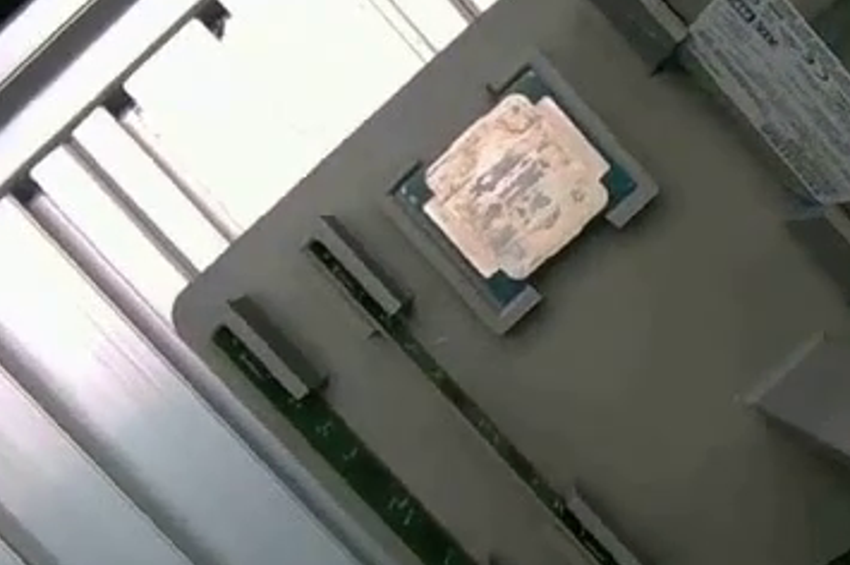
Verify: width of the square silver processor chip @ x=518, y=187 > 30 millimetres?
Yes.
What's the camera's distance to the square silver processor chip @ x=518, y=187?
272 millimetres.
